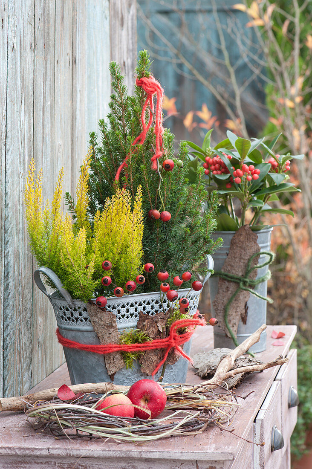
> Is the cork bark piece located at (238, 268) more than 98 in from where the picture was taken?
No
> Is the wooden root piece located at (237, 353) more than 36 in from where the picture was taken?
Yes
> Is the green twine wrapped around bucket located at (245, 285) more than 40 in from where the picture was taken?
Yes
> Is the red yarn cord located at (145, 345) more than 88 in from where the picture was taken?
No
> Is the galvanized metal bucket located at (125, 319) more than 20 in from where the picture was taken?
Yes
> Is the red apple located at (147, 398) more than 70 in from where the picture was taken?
No
